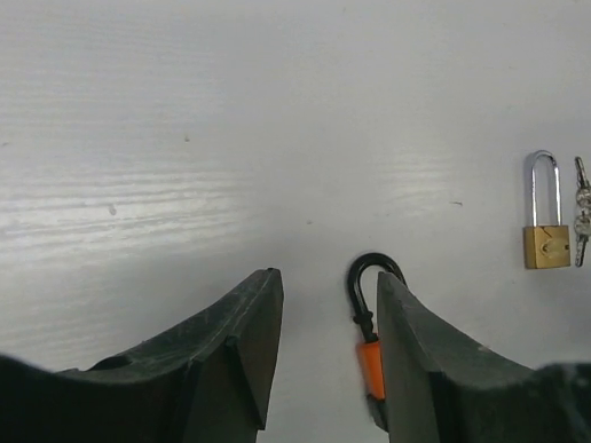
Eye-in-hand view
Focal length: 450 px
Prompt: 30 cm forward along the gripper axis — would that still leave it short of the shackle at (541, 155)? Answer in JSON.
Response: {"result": false}

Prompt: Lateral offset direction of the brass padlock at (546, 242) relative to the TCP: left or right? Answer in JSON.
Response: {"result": "right"}

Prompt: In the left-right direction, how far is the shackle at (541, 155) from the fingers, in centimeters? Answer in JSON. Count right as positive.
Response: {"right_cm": 13.0}

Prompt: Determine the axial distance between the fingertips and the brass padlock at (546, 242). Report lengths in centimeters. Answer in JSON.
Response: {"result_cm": 8.5}

